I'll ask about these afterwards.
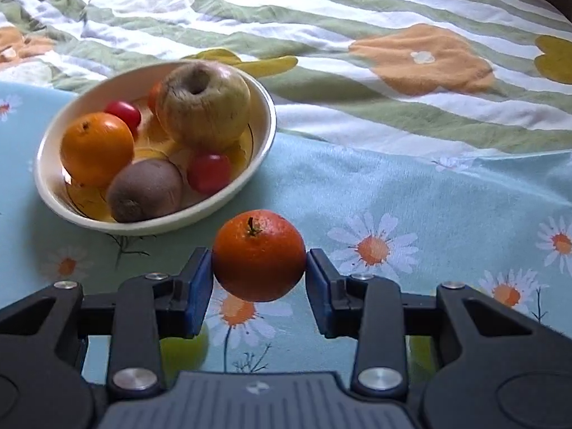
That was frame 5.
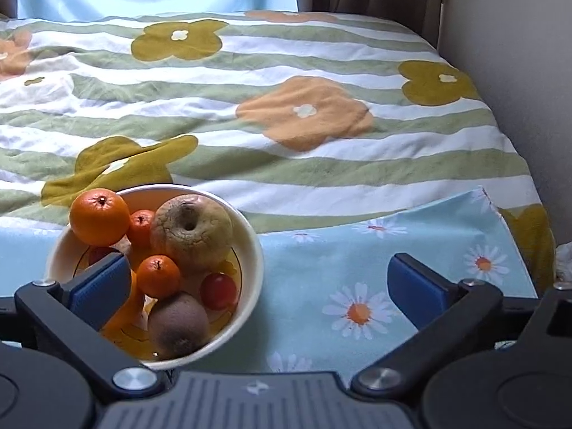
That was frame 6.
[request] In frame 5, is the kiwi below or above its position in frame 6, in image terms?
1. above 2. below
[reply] 1
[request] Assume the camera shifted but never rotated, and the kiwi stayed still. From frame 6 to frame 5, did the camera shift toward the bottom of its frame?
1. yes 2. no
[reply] 1
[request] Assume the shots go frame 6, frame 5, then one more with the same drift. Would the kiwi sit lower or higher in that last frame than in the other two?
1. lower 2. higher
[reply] 2
